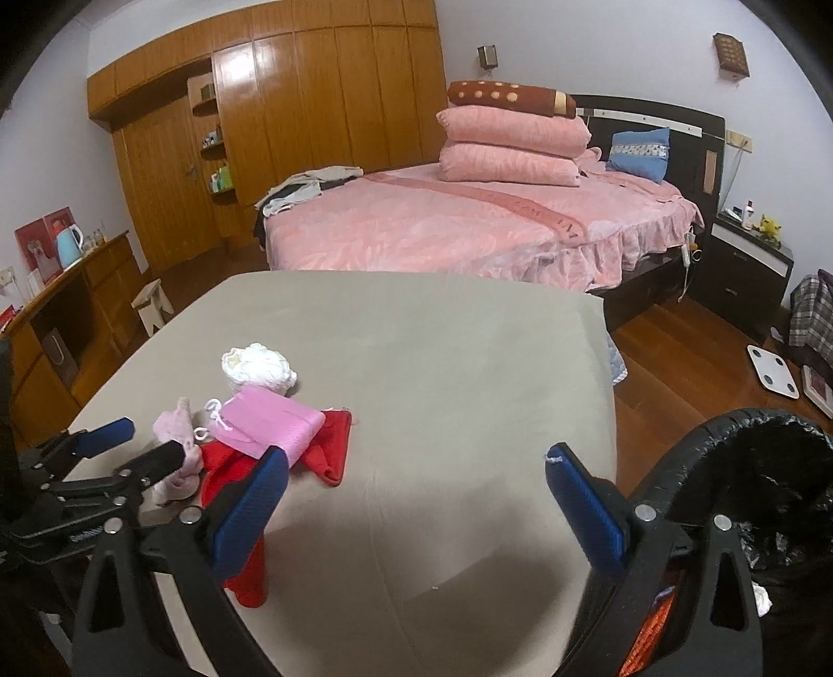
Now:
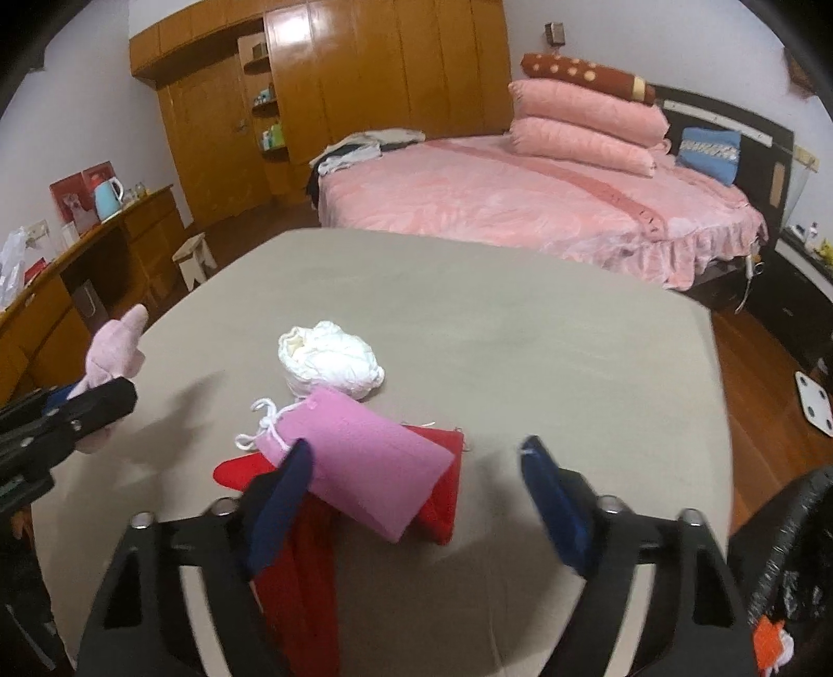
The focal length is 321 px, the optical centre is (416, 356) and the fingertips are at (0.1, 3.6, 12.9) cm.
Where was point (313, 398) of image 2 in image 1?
[242, 392]
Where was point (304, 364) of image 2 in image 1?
[239, 371]
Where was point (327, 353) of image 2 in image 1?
[253, 363]
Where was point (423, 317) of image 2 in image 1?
[333, 336]
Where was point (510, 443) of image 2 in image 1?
[394, 418]
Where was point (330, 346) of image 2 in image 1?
[256, 358]
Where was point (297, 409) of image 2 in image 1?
[232, 401]
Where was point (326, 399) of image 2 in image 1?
[251, 392]
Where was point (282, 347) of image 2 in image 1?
[224, 361]
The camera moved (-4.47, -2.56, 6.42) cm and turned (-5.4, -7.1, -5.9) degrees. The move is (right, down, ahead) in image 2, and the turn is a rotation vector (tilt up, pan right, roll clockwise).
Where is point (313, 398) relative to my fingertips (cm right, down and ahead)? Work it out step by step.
Same point in image 1: (242, 392)
Lens distortion: large, but it has little effect on this depth
Without the rotation = (242, 392) rotated by (5.4, 7.1, 5.9) degrees = (290, 345)
Shift in y = 345 − 398 = -53 px
Pixels from centre = 345 − 356 = -11 px
Depth = (focal length × move down − pixels from centre × move ahead) ÷ shift = (321 × (-2.56) − (-11) × 6.42) ÷ (-53) = (-821.76 − (-70.62)) ÷ (-53) = -751.14 ÷ (-53) = 14.2 cm
Right of the camera ≈ -4.8 cm
Down from the camera ≈ 2.0 cm
Offset = (right, down, depth) − fingertips = (-4.8, 2.0, 14.2) − (0.1, 3.6, 12.9) = (-4.9, -1.6, 1.3) cm
Between the fingers? no
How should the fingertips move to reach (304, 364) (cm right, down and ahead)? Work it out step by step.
Same point in image 1: (239, 371)
Lens distortion: large, but it has little effect on this depth
Without the rotation = (239, 371) rotated by (5.4, 7.1, 5.9) degrees = (288, 325)
Shift in y = 325 − 364 = -39 px
Pixels from centre = 325 − 356 = -31 px
Depth = (focal length × move down − pixels from centre × move ahead) ÷ shift = (321 × (-2.56) − (-31) × 6.42) ÷ (-39) = (-821.76 − (-199.02)) ÷ (-39) = -622.74 ÷ (-39) = 16.0 cm
Right of the camera ≈ -5.9 cm
Down from the camera ≈ 0.4 cm
Offset = (right, down, depth) − fingertips = (-5.9, 0.4, 16.0) − (0.1, 3.6, 12.9) = (-6.0, -3.2, 3.1) cm
Between the fingers? no
